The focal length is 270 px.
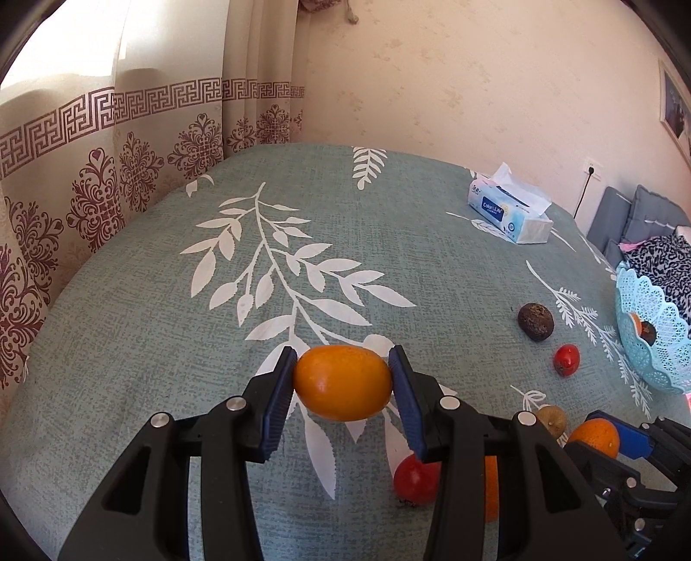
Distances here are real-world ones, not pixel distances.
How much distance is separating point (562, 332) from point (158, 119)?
645mm

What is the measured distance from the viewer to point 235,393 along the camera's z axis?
13.8cm

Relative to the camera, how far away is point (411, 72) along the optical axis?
2.611 ft

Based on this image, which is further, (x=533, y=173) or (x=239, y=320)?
(x=533, y=173)

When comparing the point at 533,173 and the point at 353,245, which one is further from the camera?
the point at 533,173

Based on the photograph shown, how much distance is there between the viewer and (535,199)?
12.11 inches

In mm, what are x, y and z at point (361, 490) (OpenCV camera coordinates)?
(10, 104, 105)

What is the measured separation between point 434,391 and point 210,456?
76 millimetres

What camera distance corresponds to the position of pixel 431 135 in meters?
0.962

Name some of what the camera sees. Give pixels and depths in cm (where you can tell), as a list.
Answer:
- patterned curtain [107,186]
- smooth oval orange fruit [343,382]: 9.9 cm

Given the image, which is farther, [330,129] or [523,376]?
[330,129]

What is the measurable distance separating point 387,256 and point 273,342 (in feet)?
0.455

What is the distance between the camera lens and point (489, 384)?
158mm

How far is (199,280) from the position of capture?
0.198 metres

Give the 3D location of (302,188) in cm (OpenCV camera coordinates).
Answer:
(-5.7, -13.8, 36.0)

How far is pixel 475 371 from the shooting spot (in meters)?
0.166

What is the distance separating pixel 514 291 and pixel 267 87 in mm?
753

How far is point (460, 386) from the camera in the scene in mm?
157
